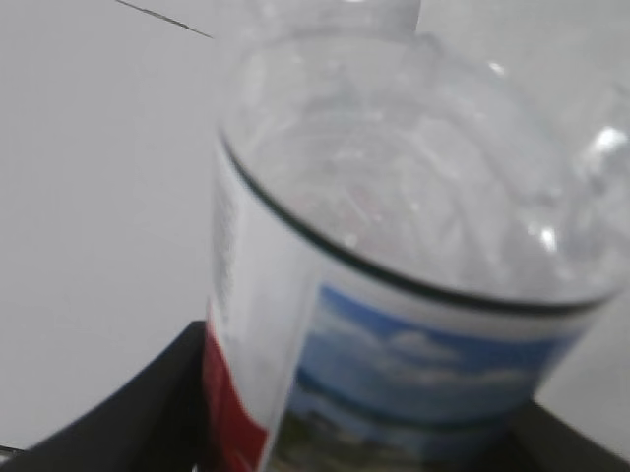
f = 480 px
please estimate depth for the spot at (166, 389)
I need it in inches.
3.4 inches
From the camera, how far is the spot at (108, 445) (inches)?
2.7 inches
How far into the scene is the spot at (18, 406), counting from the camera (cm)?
34.3 centimeters
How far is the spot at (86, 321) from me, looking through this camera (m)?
0.351 meters
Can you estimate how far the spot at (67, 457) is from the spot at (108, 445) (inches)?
0.2 inches
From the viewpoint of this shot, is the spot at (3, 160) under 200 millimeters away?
no
